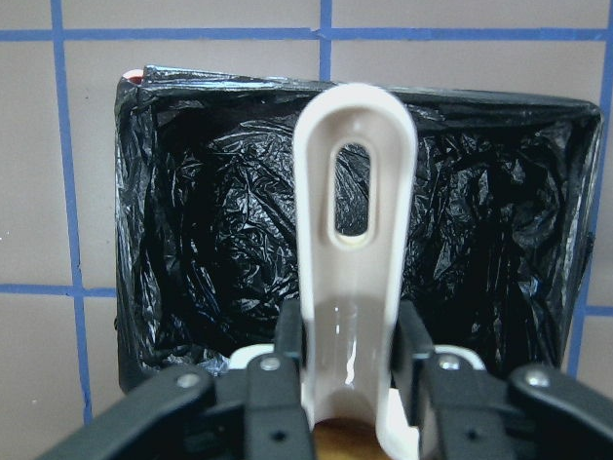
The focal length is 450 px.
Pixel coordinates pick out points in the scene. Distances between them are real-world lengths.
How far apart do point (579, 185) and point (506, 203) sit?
0.166 feet

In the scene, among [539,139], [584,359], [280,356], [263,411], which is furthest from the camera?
[584,359]

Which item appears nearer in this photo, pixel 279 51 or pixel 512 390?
pixel 512 390

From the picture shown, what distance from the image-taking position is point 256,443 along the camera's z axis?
0.081 meters

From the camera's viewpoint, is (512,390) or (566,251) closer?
(512,390)

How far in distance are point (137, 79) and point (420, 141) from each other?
0.224m

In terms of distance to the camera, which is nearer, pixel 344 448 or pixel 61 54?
pixel 344 448

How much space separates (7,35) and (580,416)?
0.498 m

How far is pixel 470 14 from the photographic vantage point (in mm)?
367

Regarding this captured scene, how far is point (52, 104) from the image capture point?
16.36 inches

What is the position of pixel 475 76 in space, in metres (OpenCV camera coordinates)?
(0.140, -0.128, 0.373)

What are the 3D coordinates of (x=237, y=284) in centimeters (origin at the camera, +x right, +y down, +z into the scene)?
(-6.0, 4.7, 39.4)

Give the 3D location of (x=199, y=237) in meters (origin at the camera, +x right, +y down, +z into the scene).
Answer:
(-0.091, 0.006, 0.386)

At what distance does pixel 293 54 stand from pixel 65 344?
0.369 m

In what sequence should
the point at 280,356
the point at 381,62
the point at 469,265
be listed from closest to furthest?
the point at 280,356
the point at 469,265
the point at 381,62

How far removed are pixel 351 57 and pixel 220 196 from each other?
0.543 feet

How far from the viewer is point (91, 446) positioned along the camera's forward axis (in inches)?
3.20

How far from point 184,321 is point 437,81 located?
11.56 inches

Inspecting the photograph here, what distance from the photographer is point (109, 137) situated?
16.62 inches

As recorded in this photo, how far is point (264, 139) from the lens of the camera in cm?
37.2

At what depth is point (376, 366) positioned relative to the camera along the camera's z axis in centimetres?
15.3

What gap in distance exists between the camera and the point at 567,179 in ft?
1.075

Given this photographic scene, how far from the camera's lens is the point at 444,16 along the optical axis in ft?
1.214
